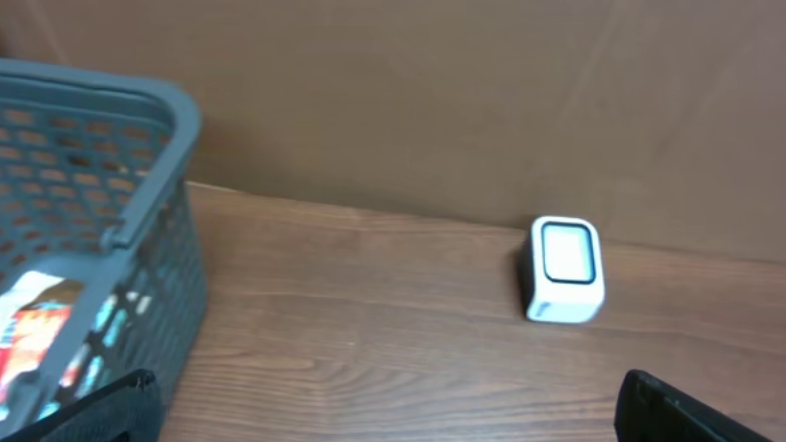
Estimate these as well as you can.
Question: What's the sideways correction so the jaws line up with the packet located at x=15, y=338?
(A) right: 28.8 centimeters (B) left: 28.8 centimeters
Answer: B

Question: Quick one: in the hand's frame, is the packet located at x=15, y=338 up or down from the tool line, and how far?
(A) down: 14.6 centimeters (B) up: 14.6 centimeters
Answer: A

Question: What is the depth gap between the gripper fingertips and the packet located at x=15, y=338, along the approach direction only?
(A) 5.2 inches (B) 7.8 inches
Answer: B

